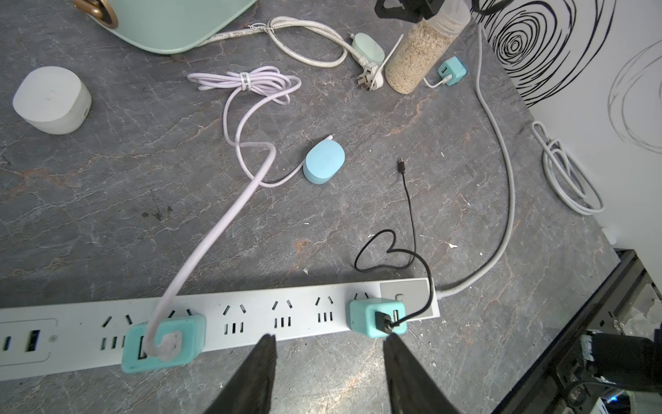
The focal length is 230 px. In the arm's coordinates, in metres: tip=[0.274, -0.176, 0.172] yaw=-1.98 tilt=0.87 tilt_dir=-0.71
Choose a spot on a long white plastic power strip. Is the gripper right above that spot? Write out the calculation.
Long white plastic power strip: pixel (257, 305)
Where the gripper would land: (280, 316)
Gap right in the picture ~ -0.021 m
Gap up in the picture ~ 0.009 m
Picture right, in the arm's axes = (cos(yaw), sin(yaw)) = (cos(-1.98), sin(-1.98)) = (-0.398, -0.917)
Picture up, in the arm's axes = (-sin(yaw), cos(yaw)) = (0.917, -0.398)
Move = gap right * picture right + gap up * picture up = -0.021 * (-0.398, -0.917) + 0.009 * (0.917, -0.398) = (0.017, 0.016) m
Target = tip + move = (0.274, -0.176) + (0.017, 0.016) = (0.291, -0.160) m
Length of the move = sqrt(0.017**2 + 0.016**2) = 0.023 m
Lined up (within 0.02 m)? 0.023 >= 0.02, so no
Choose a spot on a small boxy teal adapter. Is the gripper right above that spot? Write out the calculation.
Small boxy teal adapter: pixel (365, 316)
Where the gripper would land: (280, 316)
Gap right in the picture ~ 0.066 m
Gap up in the picture ~ 0.001 m
Picture right, in the arm's axes = (cos(yaw), sin(yaw)) = (cos(-1.98), sin(-1.98)) = (-0.398, -0.917)
Picture up, in the arm's axes = (-sin(yaw), cos(yaw)) = (0.917, -0.398)
Move = gap right * picture right + gap up * picture up = 0.066 * (-0.398, -0.917) + 0.001 * (0.917, -0.398) = (-0.025, -0.061) m
Target = tip + move = (0.274, -0.176) + (-0.025, -0.061) = (0.249, -0.237) m
Length of the move = sqrt((-0.025)**2 + (-0.061)**2) = 0.066 m
Lined up (within 0.02 m)? 0.066 >= 0.02, so no
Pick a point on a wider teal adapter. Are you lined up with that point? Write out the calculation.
Wider teal adapter: pixel (194, 336)
Where the gripper would land: (280, 316)
Gap right in the picture ~ -0.064 m
Gap up in the picture ~ -0.008 m
Picture right, in the arm's axes = (cos(yaw), sin(yaw)) = (cos(-1.98), sin(-1.98)) = (-0.398, -0.917)
Picture up, in the arm's axes = (-sin(yaw), cos(yaw)) = (0.917, -0.398)
Move = gap right * picture right + gap up * picture up = -0.064 * (-0.398, -0.917) + (-0.008) * (0.917, -0.398) = (0.018, 0.062) m
Target = tip + move = (0.274, -0.176) + (0.018, 0.062) = (0.292, -0.114) m
Length of the move = sqrt(0.018**2 + 0.062**2) = 0.065 m
Lined up (within 0.02 m)? 0.065 >= 0.02, so no
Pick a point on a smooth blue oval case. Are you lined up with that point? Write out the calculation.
Smooth blue oval case: pixel (324, 163)
Where the gripper would land: (280, 316)
Gap right in the picture ~ 0.043 m
Gap up in the picture ~ 0.164 m
Picture right, in the arm's axes = (cos(yaw), sin(yaw)) = (cos(-1.98), sin(-1.98)) = (-0.398, -0.917)
Picture up, in the arm's axes = (-sin(yaw), cos(yaw)) = (0.917, -0.398)
Move = gap right * picture right + gap up * picture up = 0.043 * (-0.398, -0.917) + 0.164 * (0.917, -0.398) = (0.133, -0.105) m
Target = tip + move = (0.274, -0.176) + (0.133, -0.105) = (0.407, -0.281) m
Length of the move = sqrt(0.133**2 + (-0.105)**2) = 0.169 m
Lined up (within 0.02 m)? 0.169 >= 0.02, so no
